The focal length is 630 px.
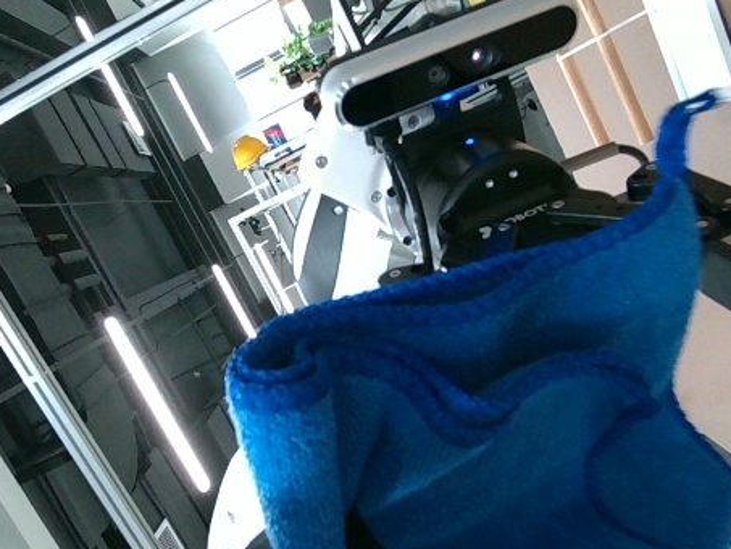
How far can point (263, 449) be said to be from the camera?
0.100m

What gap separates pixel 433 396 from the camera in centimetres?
11.6

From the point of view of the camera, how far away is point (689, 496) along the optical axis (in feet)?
0.443

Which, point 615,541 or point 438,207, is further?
point 438,207

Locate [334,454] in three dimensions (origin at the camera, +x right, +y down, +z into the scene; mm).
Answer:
(-5, 30, 104)

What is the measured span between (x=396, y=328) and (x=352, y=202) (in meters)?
0.172

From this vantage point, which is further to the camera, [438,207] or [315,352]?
[438,207]

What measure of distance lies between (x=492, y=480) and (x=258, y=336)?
59 millimetres

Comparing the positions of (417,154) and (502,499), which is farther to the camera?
(417,154)

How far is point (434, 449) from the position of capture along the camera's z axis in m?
0.119

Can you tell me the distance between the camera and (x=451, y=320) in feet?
0.383

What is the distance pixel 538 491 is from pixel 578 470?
10 mm

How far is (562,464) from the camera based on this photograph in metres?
0.132

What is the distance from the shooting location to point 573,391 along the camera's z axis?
12.6 centimetres

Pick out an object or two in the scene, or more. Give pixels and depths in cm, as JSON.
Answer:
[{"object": "towel", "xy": [504, 420], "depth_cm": 12.0}]

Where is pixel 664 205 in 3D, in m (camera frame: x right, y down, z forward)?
(0.059, -0.014, 0.125)

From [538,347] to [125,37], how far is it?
1.195m

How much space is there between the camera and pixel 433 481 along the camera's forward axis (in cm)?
12.3
